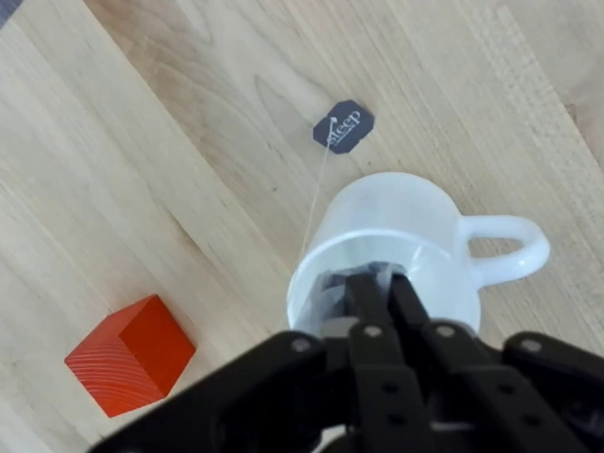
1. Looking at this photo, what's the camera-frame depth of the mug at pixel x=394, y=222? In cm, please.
20.4 cm.
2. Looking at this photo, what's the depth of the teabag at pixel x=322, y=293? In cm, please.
20.0 cm.
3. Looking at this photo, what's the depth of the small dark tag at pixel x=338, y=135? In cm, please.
27.8 cm.
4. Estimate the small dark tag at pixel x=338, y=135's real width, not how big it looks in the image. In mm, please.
27 mm.
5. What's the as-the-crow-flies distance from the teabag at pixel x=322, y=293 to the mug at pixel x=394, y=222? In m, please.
0.040 m.
